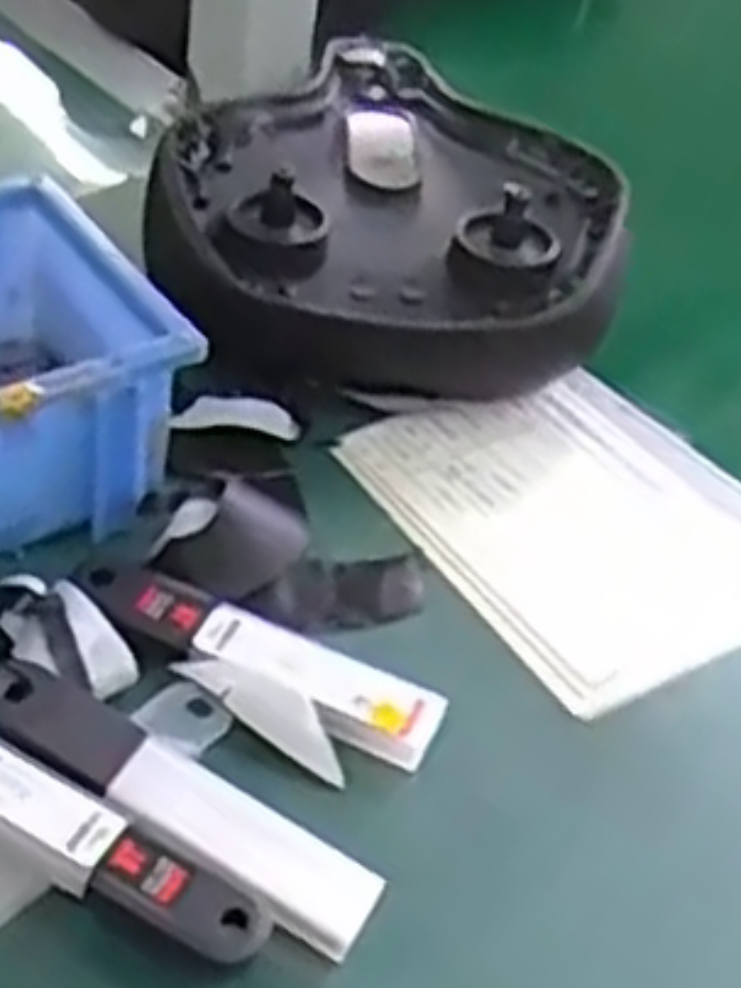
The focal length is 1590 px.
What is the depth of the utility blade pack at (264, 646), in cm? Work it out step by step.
Edge pixels: (78, 580), (435, 735)
True size ≈ 12.5 cm
Size in pixels = √((435 - 78)² + (735 - 580)²) = 389 px
Distance from the camera = focal length · true size / size in pixels = 1590 · 12.5 / 389 = 51.1 cm
